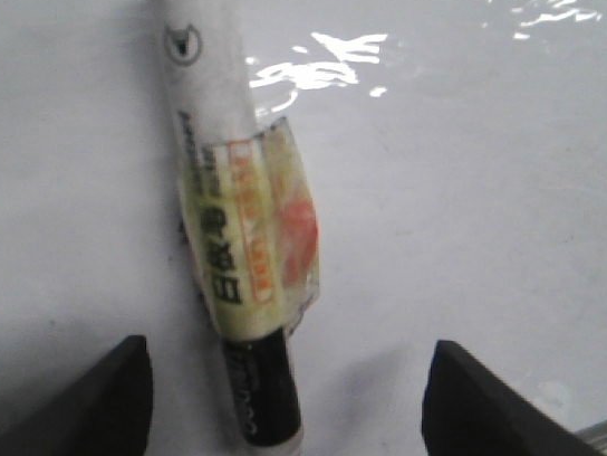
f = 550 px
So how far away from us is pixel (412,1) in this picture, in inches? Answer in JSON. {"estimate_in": 5.1}
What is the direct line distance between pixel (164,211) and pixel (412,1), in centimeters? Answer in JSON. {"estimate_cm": 7.6}
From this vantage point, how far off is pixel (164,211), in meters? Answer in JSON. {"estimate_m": 0.128}
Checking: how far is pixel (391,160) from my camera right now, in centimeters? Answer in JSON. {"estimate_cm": 13.8}
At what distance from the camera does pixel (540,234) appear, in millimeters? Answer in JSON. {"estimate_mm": 153}
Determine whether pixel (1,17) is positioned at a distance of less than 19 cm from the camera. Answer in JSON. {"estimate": true}
